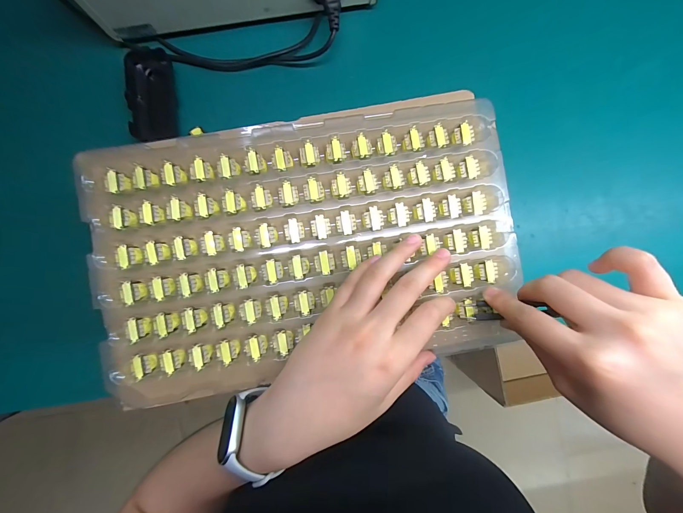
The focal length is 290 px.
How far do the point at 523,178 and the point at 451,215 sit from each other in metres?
0.220

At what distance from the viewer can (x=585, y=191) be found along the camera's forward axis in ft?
1.304

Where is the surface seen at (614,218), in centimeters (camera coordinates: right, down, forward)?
(37.3, -5.2, 39.4)

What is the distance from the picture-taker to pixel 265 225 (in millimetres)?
240

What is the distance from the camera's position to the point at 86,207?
223 mm

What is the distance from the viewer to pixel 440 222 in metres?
0.243

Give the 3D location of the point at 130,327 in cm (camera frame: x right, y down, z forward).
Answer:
(-16.7, 5.6, 22.7)

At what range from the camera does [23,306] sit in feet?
1.652

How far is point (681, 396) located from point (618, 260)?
0.075 meters

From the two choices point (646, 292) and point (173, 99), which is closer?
point (646, 292)

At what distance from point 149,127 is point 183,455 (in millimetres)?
370

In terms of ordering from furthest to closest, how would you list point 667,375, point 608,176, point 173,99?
point 608,176 > point 173,99 > point 667,375

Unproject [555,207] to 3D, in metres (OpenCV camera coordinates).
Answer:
(0.293, -0.067, 0.394)

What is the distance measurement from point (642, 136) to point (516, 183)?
20.1 centimetres

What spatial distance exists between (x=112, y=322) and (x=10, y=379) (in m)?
0.432

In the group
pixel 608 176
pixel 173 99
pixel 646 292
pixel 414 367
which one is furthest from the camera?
pixel 608 176

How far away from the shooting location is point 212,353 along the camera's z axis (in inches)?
9.51

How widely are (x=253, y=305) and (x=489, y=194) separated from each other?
0.753 feet

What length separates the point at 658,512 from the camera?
246 mm

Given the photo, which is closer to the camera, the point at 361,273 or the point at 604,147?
the point at 361,273

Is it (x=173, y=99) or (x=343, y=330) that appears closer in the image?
(x=343, y=330)

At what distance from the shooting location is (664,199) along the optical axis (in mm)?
398

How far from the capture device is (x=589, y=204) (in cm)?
39.6
